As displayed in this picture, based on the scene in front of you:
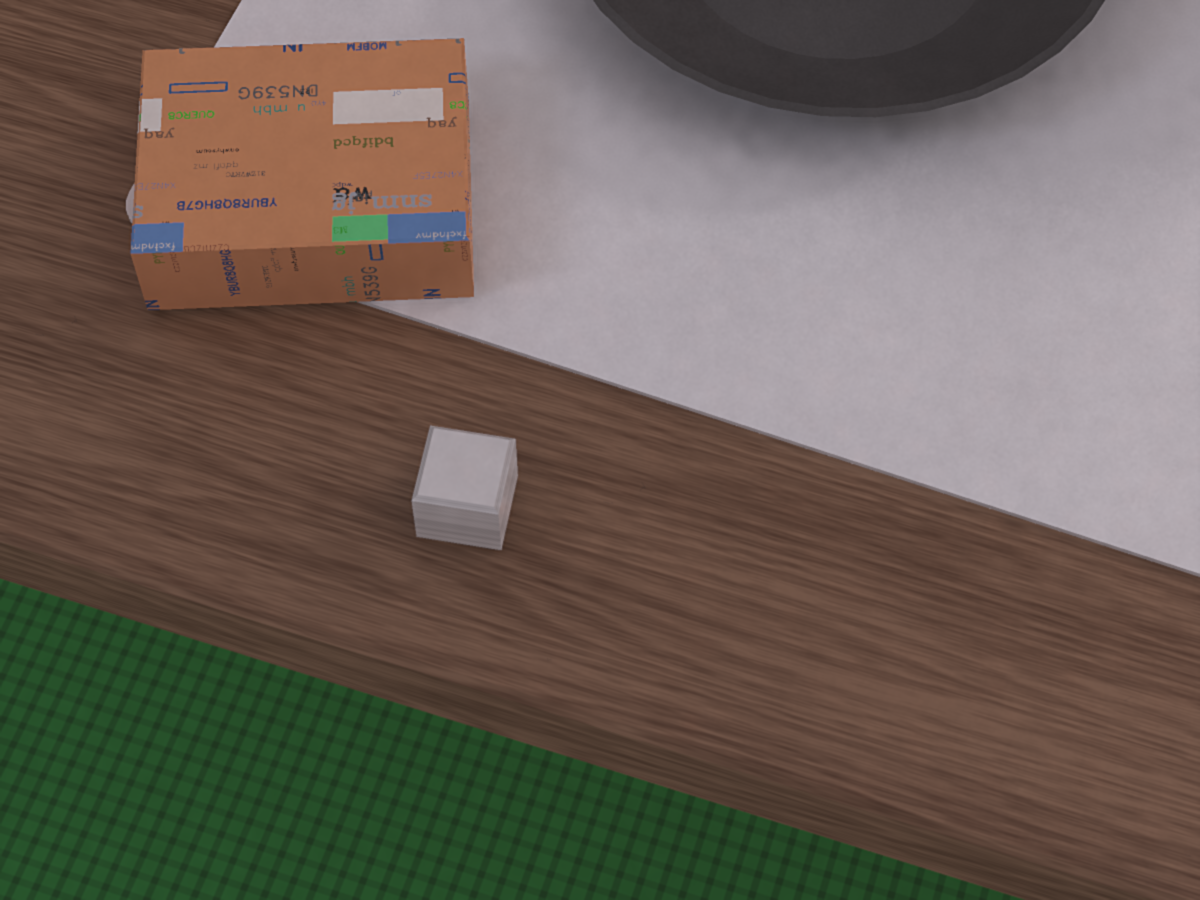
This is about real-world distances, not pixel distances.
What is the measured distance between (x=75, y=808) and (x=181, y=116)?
889 mm

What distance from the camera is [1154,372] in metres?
0.610

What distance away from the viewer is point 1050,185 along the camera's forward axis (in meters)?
0.639

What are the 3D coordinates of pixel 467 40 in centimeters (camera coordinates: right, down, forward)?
(-3.7, -11.6, 66.4)

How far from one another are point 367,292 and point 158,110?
73mm

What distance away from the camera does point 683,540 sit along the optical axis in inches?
23.12

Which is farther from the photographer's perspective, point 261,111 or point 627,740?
point 261,111

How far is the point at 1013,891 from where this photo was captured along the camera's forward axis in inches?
22.32

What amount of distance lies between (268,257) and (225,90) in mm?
52

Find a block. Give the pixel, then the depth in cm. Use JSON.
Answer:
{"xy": [465, 487], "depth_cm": 57.0}

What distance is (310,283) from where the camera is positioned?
0.611 meters

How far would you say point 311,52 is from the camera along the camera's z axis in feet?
2.054

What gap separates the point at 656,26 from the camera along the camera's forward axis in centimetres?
64.3

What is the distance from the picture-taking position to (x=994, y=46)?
645 mm

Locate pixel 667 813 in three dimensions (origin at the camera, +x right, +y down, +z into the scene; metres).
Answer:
(0.041, 0.220, 1.424)

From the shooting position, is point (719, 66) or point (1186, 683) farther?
point (719, 66)

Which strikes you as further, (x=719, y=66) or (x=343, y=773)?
(x=343, y=773)

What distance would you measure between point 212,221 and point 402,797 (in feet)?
2.863
